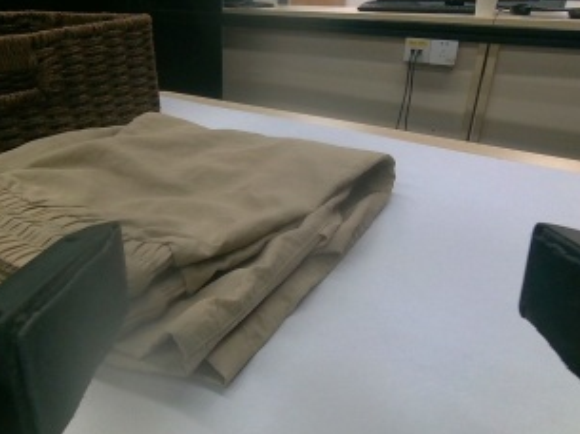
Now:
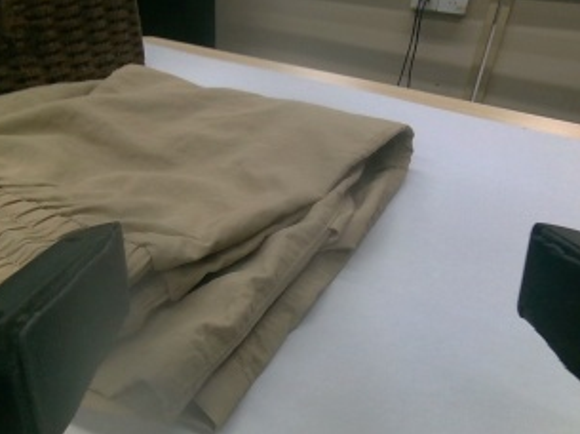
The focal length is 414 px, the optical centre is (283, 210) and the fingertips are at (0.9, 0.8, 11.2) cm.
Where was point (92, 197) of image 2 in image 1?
[120, 214]
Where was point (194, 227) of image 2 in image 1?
[207, 234]
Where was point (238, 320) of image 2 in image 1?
[243, 297]
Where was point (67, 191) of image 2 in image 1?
[100, 210]
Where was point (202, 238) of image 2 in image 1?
[213, 241]
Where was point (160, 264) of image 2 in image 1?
[180, 259]
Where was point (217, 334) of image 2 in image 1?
[226, 306]
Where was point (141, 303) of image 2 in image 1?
[163, 291]
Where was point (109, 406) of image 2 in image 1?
[139, 365]
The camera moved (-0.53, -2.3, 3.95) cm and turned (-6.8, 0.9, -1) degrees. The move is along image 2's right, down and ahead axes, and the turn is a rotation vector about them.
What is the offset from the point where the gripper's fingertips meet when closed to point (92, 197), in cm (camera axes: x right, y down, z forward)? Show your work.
In image 1: (120, 214)
Lens distortion: small
With the camera's turn undone = (120, 214) rotated by (6.8, -0.9, 1) degrees = (112, 162)
Disparity in y = 162 − 197 = -35 px
Pixels from centre = 162 − 210 = -48 px
Depth = (focal length × move down − pixels from centre × move ahead) ÷ disparity = (414 × (-2.3) − (-48) × 3.95) ÷ (-35) = (-952.2 − (-189.6)) ÷ (-35) = -762.6 ÷ (-35) = 21.8 cm
Right of the camera = (x − centre x) × depth ÷ focal length = (92 − 283) × 21.8 ÷ 414 = -10.1 cm
Down from the camera = (y − centre y) × depth ÷ focal length = (197 − 210) × 21.8 ÷ 414 = -0.7 cm
Offset = (right, down, depth) − fingertips = (-10.1, -0.7, 21.8) − (0.9, 0.8, 11.2) = (-11.0, -1.5, 10.6) cm
Is that point where the fingertips would close? no
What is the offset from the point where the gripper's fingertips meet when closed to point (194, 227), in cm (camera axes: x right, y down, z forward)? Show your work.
In image 1: (207, 234)
Lens distortion: small
With the camera's turn undone = (207, 234) rotated by (6.8, -0.9, 1) degrees = (200, 183)
Disparity in y = 183 − 227 = -44 px
Pixels from centre = 183 − 210 = -27 px
Depth = (focal length × move down − pixels from centre × move ahead) ÷ disparity = (414 × (-2.3) − (-27) × 3.95) ÷ (-44) = (-952.2 − (-106.65)) ÷ (-44) = -845.55 ÷ (-44) = 19.2 cm
Right of the camera = (x − centre x) × depth ÷ focal length = (194 − 283) × 19.2 ÷ 414 = -4.1 cm
Down from the camera = (y − centre y) × depth ÷ focal length = (227 − 210) × 19.2 ÷ 414 = 0.8 cm
Offset = (right, down, depth) − fingertips = (-4.1, 0.8, 19.2) − (0.9, 0.8, 11.2) = (-5.0, 0.0, 8.0) cm
Is that point where the fingertips would close? no
